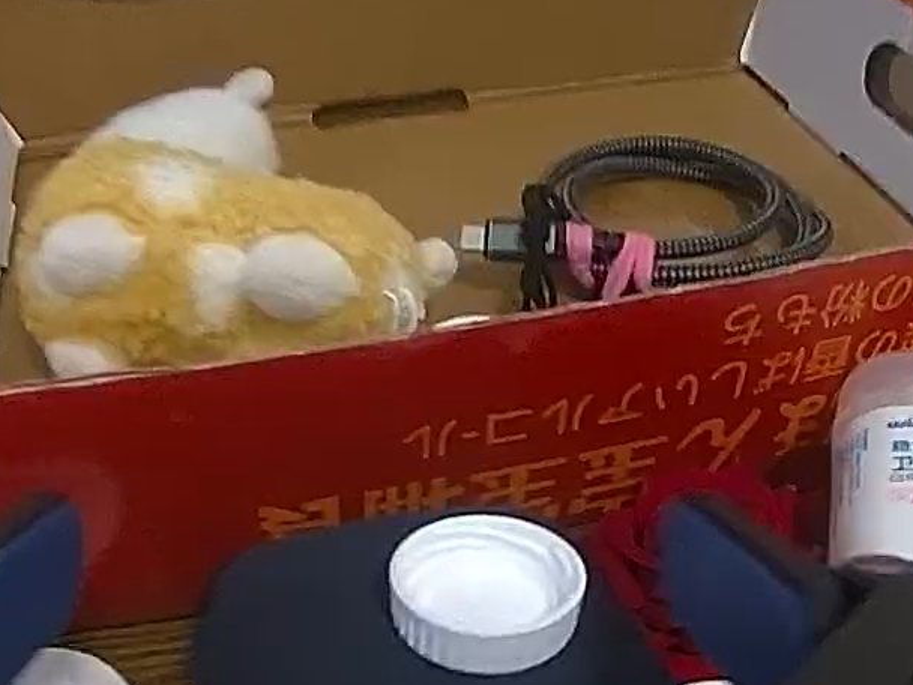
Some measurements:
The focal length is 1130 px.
Placing cropped thumbnails of the white cap @ (485, 594) and the plush toy side by side in their original left-to-right order, which would be at the right end, the plush toy or the white cap @ (485, 594)?
The white cap
Mirror this picture across its horizontal midline: is the plush toy now left or right of centre?
Left
If they were exactly equal in size, which would fill less of the frame: the plush toy or the white cap @ (485, 594)?
The plush toy
If the arm drove the camera straight at either of the plush toy or the white cap @ (485, 594) at the same speed, which would leave more time to stop before impact?
The plush toy
